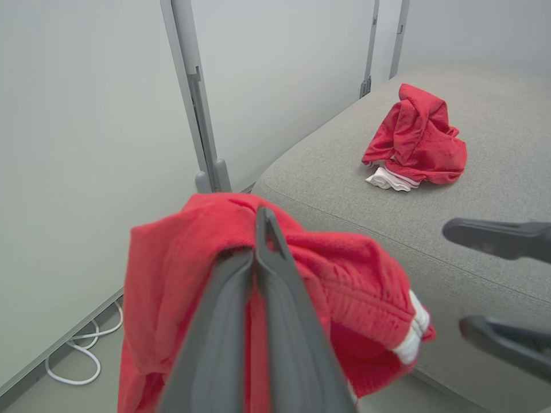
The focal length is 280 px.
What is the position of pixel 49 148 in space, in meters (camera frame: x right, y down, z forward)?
(-0.387, -0.100, 0.449)

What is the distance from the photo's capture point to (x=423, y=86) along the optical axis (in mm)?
805

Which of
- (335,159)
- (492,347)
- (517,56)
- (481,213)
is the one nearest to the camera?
(492,347)

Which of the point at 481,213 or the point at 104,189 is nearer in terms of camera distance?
the point at 481,213

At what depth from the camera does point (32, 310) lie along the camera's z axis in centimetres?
51.3

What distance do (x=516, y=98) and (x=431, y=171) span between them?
0.504 metres

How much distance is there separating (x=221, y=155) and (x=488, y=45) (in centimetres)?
107.1

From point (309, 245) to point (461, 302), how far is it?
13.96 inches

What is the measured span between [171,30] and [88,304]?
0.633 meters

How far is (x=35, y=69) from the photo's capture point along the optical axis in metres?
0.396

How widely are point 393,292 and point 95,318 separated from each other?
2.666 feet

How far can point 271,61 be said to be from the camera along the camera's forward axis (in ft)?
2.743

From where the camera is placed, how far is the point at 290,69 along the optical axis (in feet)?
3.043

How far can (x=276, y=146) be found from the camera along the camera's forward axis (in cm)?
103.7

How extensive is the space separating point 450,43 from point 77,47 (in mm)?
1285

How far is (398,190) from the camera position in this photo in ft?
1.480

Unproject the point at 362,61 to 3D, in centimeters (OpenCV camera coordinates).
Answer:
(42.8, -71.4, 136.7)

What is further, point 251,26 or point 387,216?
point 251,26

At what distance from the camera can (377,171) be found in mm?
457

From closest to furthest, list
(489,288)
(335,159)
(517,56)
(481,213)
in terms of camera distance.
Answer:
1. (489,288)
2. (481,213)
3. (335,159)
4. (517,56)

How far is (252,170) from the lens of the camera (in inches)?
38.21

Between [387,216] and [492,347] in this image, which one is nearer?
[492,347]

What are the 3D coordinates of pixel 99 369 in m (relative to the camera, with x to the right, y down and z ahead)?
(-0.392, 0.364, 0.601)
